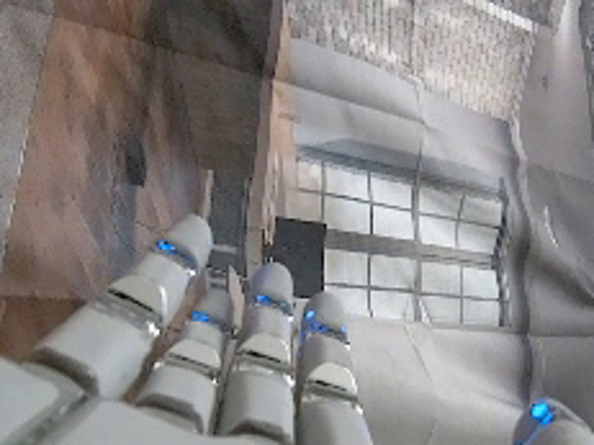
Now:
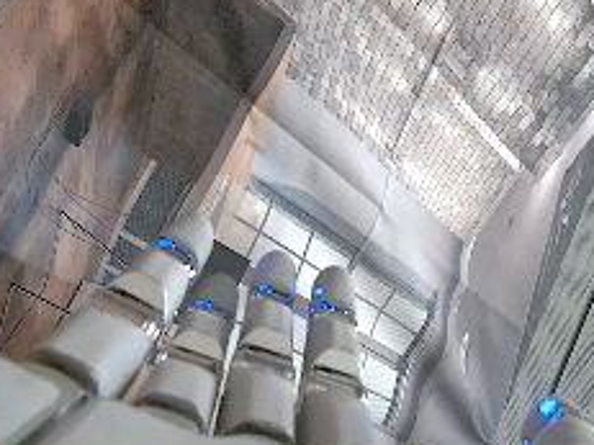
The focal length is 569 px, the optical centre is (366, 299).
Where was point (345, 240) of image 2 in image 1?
[401, 167]
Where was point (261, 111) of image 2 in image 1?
[282, 82]
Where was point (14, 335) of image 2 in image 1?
hidden
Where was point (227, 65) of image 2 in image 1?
[237, 53]
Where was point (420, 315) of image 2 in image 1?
[496, 207]
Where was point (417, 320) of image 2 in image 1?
[495, 213]
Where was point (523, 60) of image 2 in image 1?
out of view
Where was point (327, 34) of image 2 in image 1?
out of view
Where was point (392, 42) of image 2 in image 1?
out of view
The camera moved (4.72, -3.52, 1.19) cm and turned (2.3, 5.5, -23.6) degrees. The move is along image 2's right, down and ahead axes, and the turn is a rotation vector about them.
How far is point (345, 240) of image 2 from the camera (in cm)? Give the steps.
Same point in image 1: (401, 167)
Lens distortion: small, but non-square pixels can throw off triangulation
Estimated depth ≈ 62.5 cm
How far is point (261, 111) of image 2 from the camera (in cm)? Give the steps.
Same point in image 1: (282, 82)
Lens distortion: small, but non-square pixels can throw off triangulation
Estimated depth ≈ 54.7 cm
